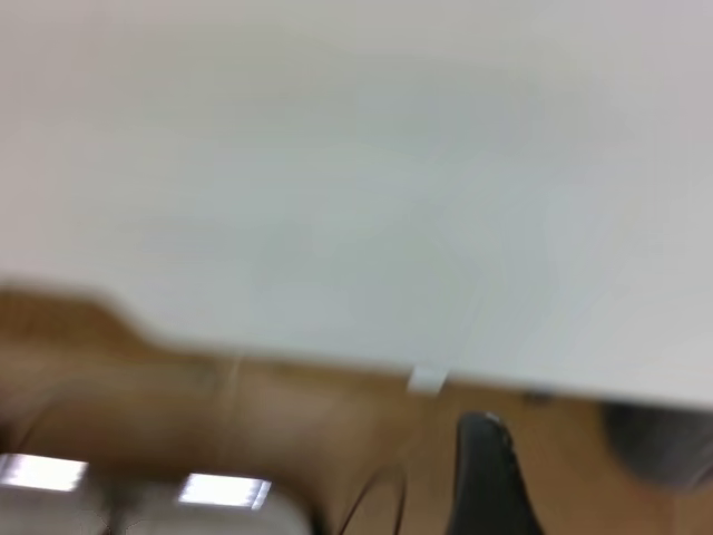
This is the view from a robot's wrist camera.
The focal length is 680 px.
- measured depth of the surface at (325, 44) (centimetres): 42
- the surface at (599, 309) ↔ the surface at (431, 254) distance (centimetres): 10
- the surface at (599, 309) depth (from camera) (centimetres): 41
- the surface at (289, 217) distance from lens (centimetres): 41
- the surface at (364, 88) depth value (centimetres): 42
- distance camera to the surface at (431, 254) (centimetres): 41
- lens-to-surface at (568, 52) distance (centimetres): 42
